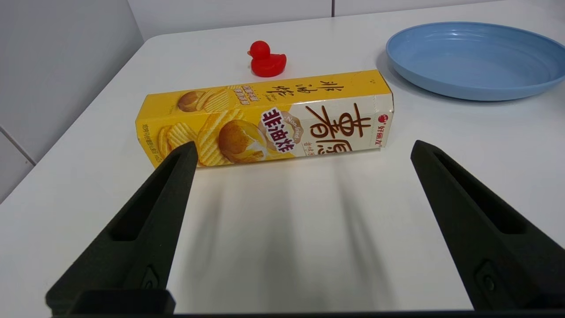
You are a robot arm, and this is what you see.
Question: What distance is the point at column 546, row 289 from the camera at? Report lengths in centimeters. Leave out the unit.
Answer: 6.2

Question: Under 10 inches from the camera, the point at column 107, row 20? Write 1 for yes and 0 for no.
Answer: 0

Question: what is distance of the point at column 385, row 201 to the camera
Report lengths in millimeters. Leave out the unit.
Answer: 223

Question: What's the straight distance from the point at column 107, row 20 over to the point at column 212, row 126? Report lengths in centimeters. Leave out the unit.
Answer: 39.1

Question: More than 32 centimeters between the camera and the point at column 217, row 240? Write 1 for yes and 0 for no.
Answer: 0

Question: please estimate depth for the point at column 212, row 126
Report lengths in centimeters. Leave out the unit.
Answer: 23.2

